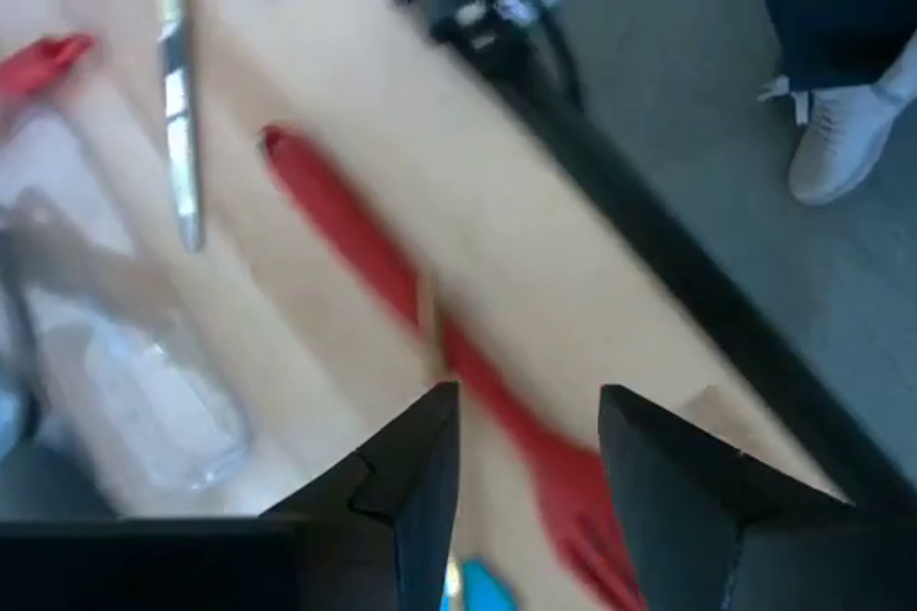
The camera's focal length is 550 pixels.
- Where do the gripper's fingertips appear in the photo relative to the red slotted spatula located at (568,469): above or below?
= above
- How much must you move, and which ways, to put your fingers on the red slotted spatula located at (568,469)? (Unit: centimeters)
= right by 2.3 / down by 7.5 / forward by 8.3
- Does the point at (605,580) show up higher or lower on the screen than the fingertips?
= lower
